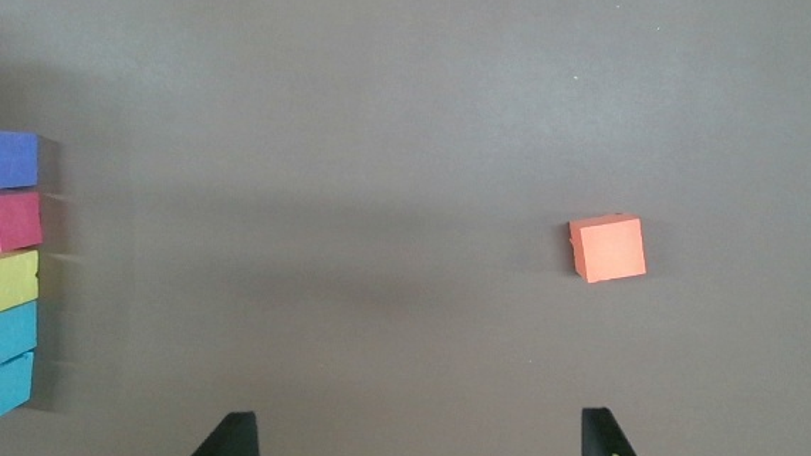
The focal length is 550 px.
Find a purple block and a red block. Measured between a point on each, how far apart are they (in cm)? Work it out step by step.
Purple block: pixel (17, 144), depth ≈ 59.4 cm
Red block: pixel (20, 220), depth ≈ 60.3 cm
Difference across the image ≈ 8.4 cm
Depth difference = 60.3 - 59.4 = 0.9 cm
Straight-line distance = √(difference across the image² + depth difference²) = √(8.4² + 0.9²) = 8.4 cm
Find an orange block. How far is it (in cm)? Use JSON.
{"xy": [607, 243], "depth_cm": 56.3}
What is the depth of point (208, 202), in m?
0.63
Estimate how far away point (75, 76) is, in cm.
61.1
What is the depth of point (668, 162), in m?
0.61
